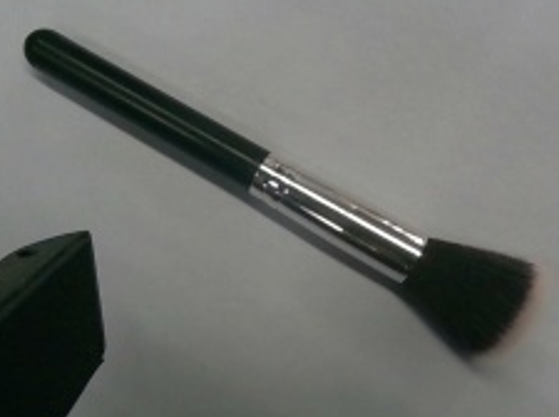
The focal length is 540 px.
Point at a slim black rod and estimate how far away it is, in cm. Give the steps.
Position in the image: (58, 58)
Edges: (27, 38), (257, 171)
Apparent size = √((257 − 27)² + (171 − 38)²) = 266 px
Physical size ≈ 7.3 cm
Depth = focal length × physical size ÷ apparent size = 540 × 7.3 ÷ 266 = 14.8 cm
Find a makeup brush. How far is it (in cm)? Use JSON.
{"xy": [465, 284], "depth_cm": 13.2}
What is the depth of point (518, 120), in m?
0.152
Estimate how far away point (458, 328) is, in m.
0.134
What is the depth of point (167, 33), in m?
0.155
